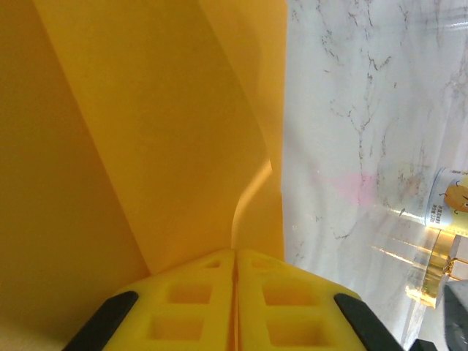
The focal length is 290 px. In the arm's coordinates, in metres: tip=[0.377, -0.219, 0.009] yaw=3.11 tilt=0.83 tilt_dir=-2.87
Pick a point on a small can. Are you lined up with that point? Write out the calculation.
Small can: at (447, 204)
Spot straight below the gripper: (230, 260)
Error right in the image: about 0.312 m
Error up in the image: about -0.066 m (as if seen from straight overhead; perspective puts the point's pixel above the landing spot)
Image right, in the arm's axes = (cos(yaw), sin(yaw)) = (cos(3.11), sin(3.11)) = (-1.000, 0.032)
Image up, in the arm's axes = (-sin(yaw), cos(yaw)) = (-0.032, -1.000)
Move = error right * image right + error up * image up = 0.312 * (-1.000, 0.032) + (-0.066) * (-0.032, -1.000) = (-0.310, 0.076) m
New position = tip + move = (0.377, -0.219) + (-0.310, 0.076) = (0.067, -0.143) m
Distance to move = sqrt((-0.310)^2 + 0.076^2) = 0.319 m
Lined up (within 0.02 m)? 0.319 >= 0.02, so no
